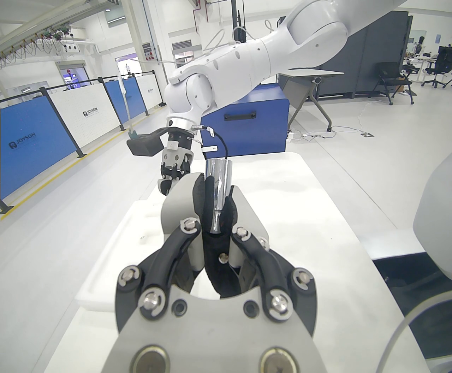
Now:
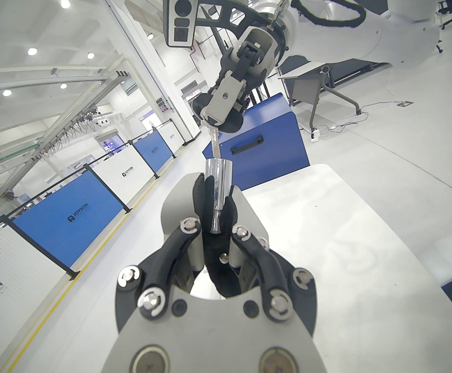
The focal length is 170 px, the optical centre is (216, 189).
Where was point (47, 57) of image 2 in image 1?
out of view
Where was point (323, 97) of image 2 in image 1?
[305, 106]
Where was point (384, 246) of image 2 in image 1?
[329, 215]
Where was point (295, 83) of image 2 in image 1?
[287, 82]
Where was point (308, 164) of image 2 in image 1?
[283, 150]
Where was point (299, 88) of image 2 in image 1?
[290, 89]
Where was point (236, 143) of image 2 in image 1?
[230, 111]
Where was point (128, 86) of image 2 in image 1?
[113, 17]
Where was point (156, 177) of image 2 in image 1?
[122, 129]
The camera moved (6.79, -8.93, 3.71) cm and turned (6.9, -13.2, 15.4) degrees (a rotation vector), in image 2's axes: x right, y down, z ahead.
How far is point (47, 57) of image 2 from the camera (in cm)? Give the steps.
Match in image 1: out of view, so can't triangulate
Estimated depth ~ 375.6 cm
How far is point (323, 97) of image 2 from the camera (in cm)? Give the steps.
Match in image 1: (305, 106)
Lens distortion: too large to triangulate
Estimated depth ~ 327.2 cm
